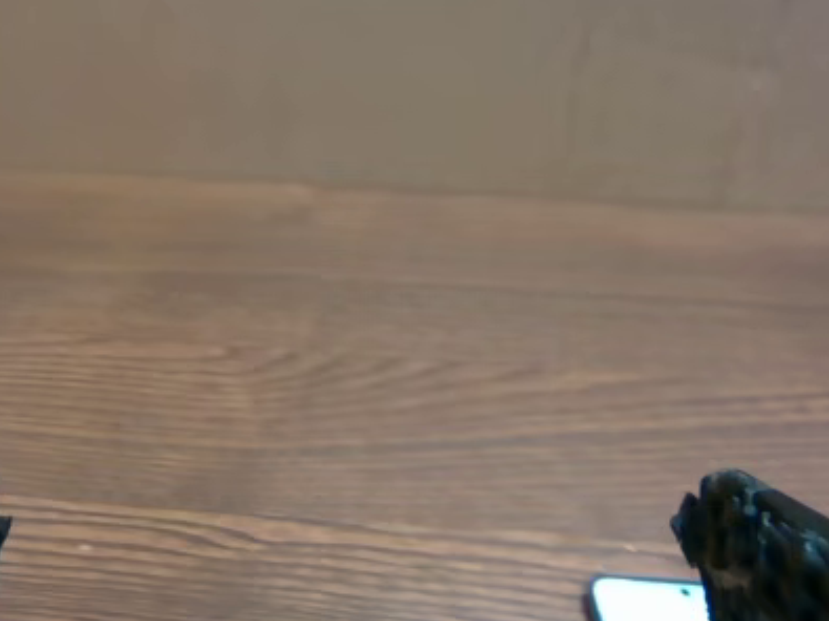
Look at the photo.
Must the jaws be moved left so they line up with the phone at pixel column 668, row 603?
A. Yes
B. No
B. No
